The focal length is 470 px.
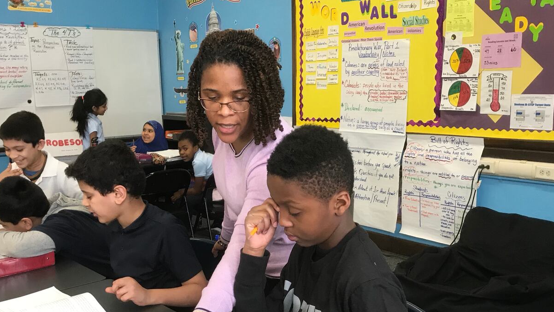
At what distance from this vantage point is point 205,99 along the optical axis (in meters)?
1.25

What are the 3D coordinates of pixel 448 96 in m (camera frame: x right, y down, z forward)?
(1.13, -0.39, 3.09)

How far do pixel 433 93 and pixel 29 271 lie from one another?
2.61 meters

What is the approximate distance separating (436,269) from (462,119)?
99 cm

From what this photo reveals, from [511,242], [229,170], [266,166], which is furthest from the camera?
[511,242]

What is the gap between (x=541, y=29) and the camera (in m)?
2.68

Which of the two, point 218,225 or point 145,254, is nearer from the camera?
point 145,254

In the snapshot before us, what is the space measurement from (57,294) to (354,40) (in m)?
2.86

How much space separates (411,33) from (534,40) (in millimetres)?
798

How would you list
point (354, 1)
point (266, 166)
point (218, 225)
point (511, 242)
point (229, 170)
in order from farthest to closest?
1. point (218, 225)
2. point (354, 1)
3. point (511, 242)
4. point (229, 170)
5. point (266, 166)

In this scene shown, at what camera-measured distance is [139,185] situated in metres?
1.59

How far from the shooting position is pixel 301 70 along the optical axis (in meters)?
4.08

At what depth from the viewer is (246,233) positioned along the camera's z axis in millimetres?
1030

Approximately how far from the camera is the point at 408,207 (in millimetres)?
3409

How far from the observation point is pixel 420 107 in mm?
3260

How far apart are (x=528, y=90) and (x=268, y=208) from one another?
91.7 inches

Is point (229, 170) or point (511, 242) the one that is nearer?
point (229, 170)

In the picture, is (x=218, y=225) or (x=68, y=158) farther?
(x=68, y=158)

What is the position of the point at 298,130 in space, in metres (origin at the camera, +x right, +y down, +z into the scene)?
(0.05, -0.06, 1.10)

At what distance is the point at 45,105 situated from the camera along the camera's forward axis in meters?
5.20

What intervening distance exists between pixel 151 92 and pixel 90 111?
1.25 meters

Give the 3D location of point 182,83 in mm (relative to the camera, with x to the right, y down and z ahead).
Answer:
(-1179, -901, 5851)

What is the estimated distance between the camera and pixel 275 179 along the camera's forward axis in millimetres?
1031
